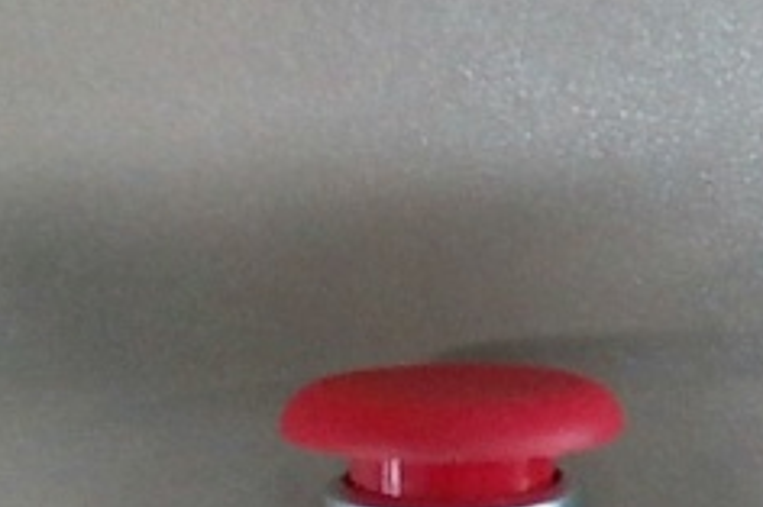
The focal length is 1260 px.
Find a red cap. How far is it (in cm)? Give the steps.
Position in the image: (438, 437)
Endpoints: (286, 437), (612, 437)
Apparent size = 612 − 286 = 326 px
Physical size ≈ 3.6 cm
Depth = focal length × physical size ÷ apparent size = 1260 × 3.6 ÷ 326 = 13.9 cm
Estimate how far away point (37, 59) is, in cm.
15.8
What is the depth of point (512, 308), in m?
0.164
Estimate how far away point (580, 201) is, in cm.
16.3
